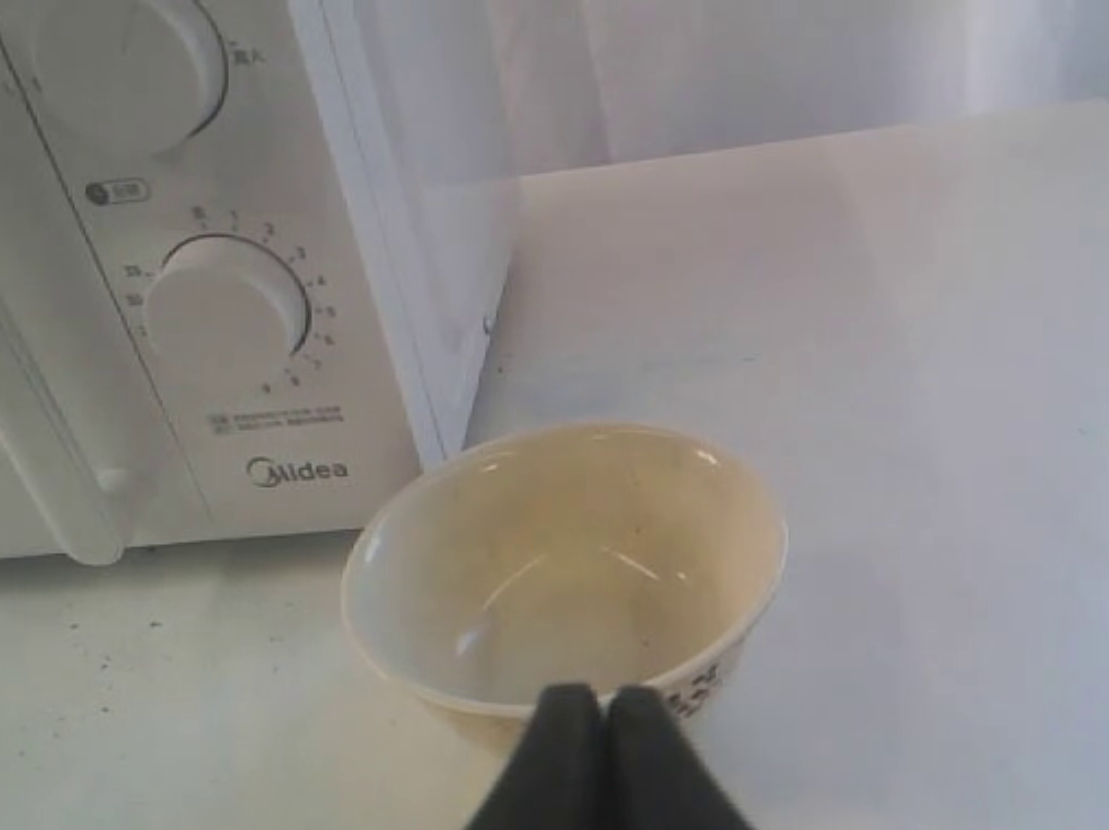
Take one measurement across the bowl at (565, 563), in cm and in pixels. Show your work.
Physical size ≈ 12.7 cm
Edges: (343, 595), (788, 542)
Size in pixels = √((788 − 343)² + (595 − 542)²) = 448 px
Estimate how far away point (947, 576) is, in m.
0.377
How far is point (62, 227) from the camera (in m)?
0.320
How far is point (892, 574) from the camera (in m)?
0.382
